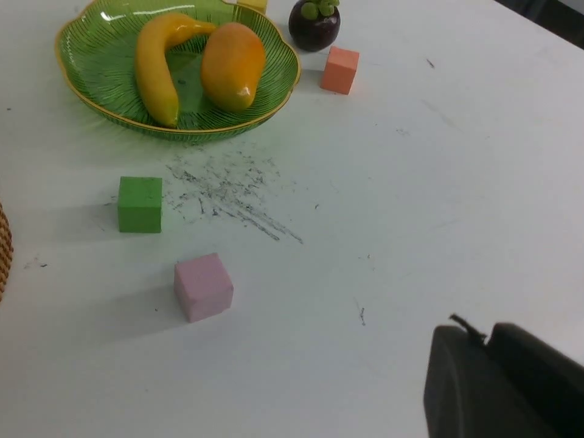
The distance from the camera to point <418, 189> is 0.594 m.
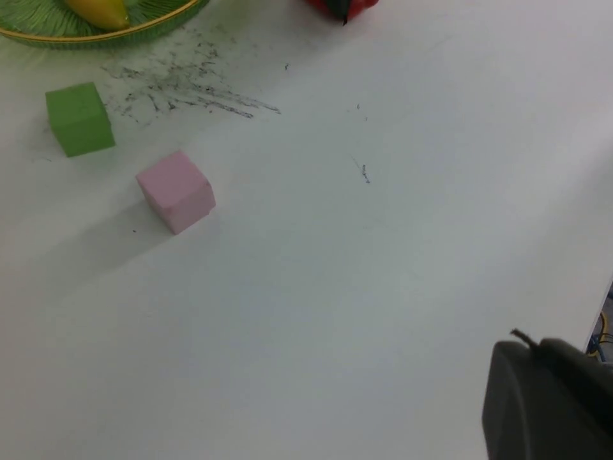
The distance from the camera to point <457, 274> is 0.387 m.
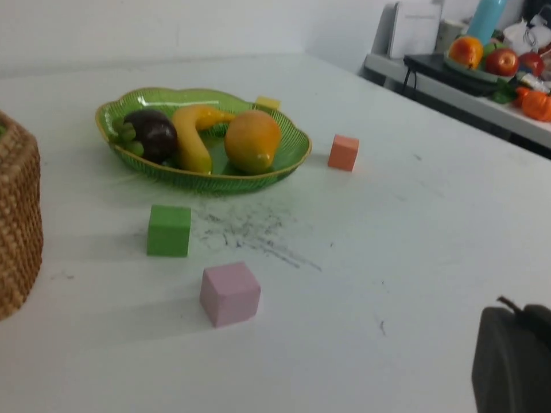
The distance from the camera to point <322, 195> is 0.639 m.
